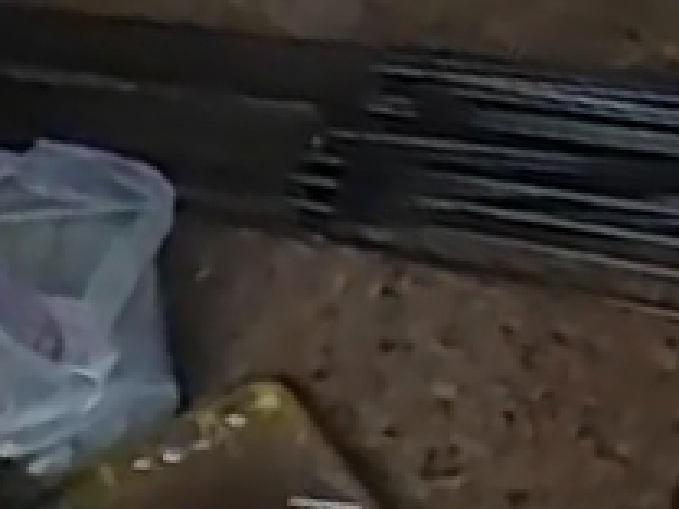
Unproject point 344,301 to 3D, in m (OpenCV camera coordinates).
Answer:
(0.002, 0.016, 0.632)

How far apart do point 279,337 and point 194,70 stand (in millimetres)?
133

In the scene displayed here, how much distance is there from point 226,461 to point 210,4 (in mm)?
237

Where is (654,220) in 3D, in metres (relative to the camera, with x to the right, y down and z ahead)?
(0.108, -0.012, 0.629)

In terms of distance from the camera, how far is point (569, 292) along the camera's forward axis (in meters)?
0.62

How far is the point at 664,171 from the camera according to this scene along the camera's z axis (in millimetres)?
641

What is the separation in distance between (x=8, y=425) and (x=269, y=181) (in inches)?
5.79

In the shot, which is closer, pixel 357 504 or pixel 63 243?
pixel 357 504

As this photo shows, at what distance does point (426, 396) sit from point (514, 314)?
0.05m

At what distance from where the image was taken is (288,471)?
0.58 m

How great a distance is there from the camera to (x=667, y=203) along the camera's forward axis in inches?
24.82

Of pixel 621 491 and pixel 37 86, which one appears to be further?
pixel 37 86

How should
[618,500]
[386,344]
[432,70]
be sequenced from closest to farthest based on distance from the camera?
[618,500]
[386,344]
[432,70]

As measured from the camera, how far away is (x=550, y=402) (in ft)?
1.94

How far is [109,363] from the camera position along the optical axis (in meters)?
0.57

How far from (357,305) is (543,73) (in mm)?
125

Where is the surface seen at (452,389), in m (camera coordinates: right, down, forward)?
(0.037, 0.044, 0.600)

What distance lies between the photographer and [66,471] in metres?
0.59

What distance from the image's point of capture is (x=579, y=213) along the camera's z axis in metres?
0.64

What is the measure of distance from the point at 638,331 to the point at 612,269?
0.03m

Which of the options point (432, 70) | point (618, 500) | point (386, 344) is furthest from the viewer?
point (432, 70)

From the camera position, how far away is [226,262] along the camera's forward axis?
2.128 ft

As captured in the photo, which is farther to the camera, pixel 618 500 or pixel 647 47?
pixel 647 47
